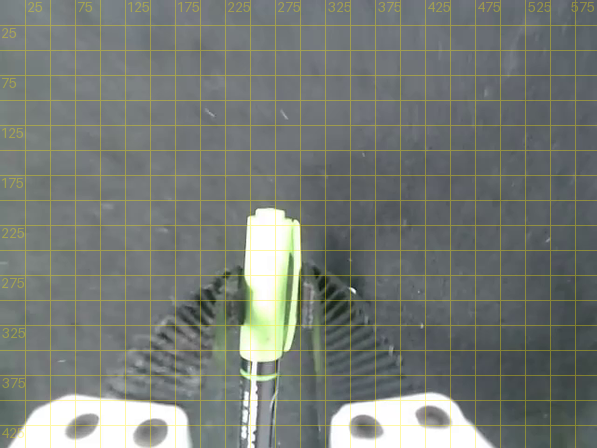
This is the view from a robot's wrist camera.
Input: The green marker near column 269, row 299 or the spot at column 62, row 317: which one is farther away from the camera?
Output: The more distant is the spot at column 62, row 317.
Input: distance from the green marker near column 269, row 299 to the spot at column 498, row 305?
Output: approx 9.1 cm
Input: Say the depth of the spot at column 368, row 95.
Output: I'd say 14.5 cm.
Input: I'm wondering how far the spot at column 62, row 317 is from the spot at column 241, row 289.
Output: Somewhere around 8.9 cm.
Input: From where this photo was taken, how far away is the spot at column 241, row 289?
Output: Its depth is about 11.9 cm.
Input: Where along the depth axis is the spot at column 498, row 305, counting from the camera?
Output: The camera is 15.7 cm from the spot at column 498, row 305.
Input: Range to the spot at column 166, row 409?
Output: Roughly 7.7 cm.
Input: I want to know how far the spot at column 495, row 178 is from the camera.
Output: About 14.9 cm.
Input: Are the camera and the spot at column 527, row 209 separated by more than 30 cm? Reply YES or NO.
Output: NO
